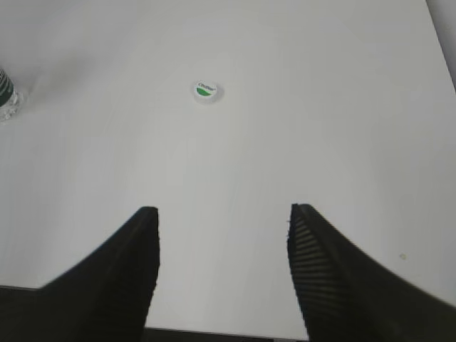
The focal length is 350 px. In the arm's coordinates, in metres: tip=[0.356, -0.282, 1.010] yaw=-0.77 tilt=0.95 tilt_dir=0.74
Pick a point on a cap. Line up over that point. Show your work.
Cap: pixel (206, 90)
Where the gripper would land: (200, 312)
Gap right in the picture ≈ 0.001 m
Gap up in the picture ≈ 0.263 m
Picture right, in the arm's axes = (cos(yaw), sin(yaw)) = (cos(-0.77), sin(-0.77)) = (0.718, -0.696)
Picture up, in the arm's axes = (-sin(yaw), cos(yaw)) = (0.696, 0.718)
Move = gap right × picture right + gap up × picture up = 0.001 × (0.718, -0.696) + 0.263 × (0.696, 0.718) = (0.184, 0.188) m
New position = tip + move = (0.356, -0.282) + (0.184, 0.188) = (0.540, -0.094) m
Distance to move = √(0.184² + 0.188²) = 0.263 m
Already lined up (within 0.02 m)? 0.263 ≥ 0.02, so no
